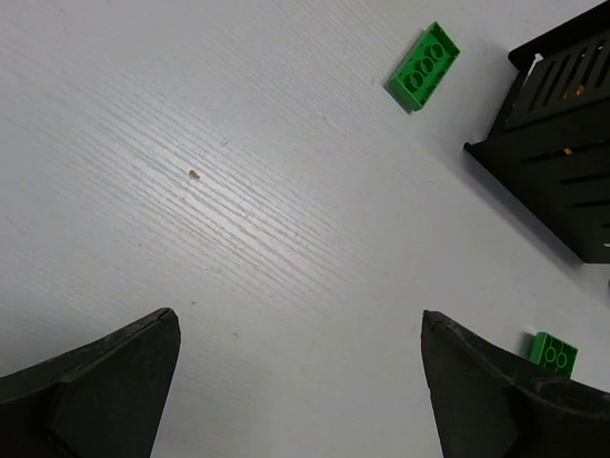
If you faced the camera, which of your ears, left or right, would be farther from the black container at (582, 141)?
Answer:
Right.
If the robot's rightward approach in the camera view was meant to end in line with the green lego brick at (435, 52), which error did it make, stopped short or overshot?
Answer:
Stopped short.
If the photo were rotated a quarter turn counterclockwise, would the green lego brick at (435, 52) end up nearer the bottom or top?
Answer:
Top.
